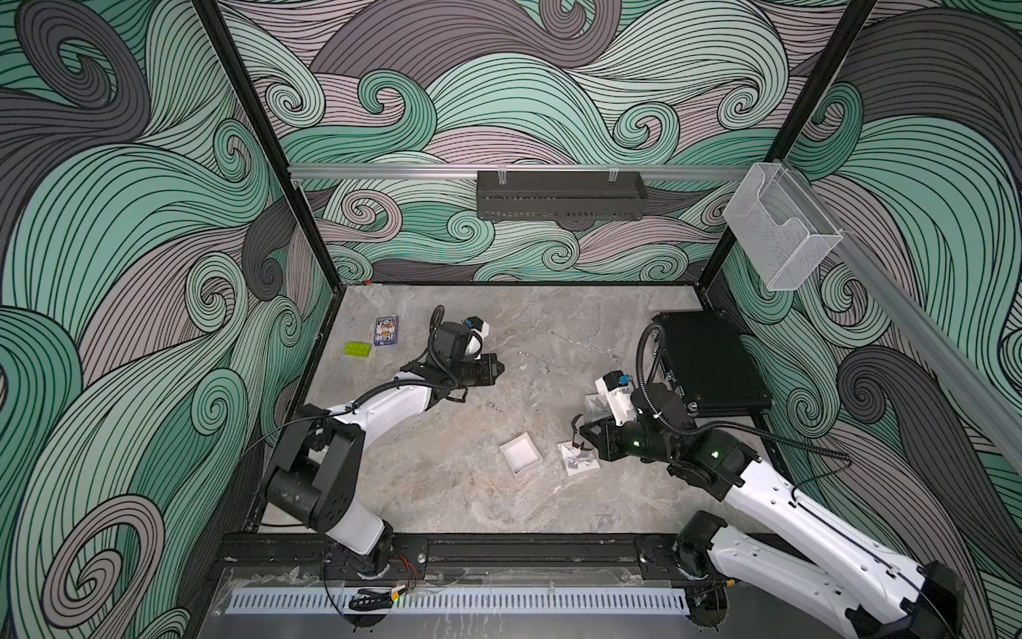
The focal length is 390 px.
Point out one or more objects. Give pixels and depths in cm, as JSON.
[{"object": "green toy building brick", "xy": [351, 349], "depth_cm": 105.4}, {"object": "white slotted cable duct", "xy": [322, 600], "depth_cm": 71.0}, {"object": "blue playing card box", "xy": [386, 326], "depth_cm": 110.5}, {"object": "right black corner post", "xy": [714, 261], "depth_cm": 118.8}]
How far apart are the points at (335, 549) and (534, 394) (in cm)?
53.5
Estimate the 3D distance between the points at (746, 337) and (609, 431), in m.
0.662
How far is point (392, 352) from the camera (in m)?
1.070
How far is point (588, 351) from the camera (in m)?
1.076
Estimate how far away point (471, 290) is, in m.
1.224
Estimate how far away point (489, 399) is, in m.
0.978
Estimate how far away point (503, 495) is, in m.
0.829
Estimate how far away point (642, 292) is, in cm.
121.7
